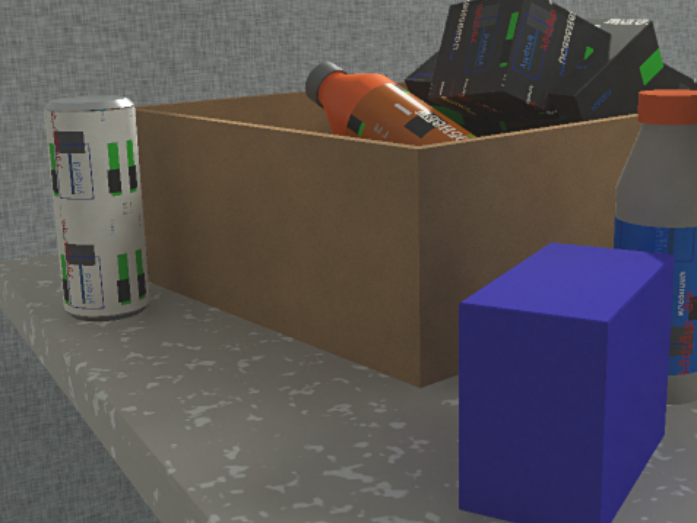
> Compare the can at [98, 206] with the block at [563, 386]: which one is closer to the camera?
The block
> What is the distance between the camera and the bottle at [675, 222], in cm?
44.9 centimetres
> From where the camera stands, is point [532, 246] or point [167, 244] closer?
Point [532, 246]
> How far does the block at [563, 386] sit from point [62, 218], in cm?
36.6 centimetres
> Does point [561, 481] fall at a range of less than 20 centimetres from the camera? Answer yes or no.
No
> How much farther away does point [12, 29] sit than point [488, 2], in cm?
25.5 centimetres
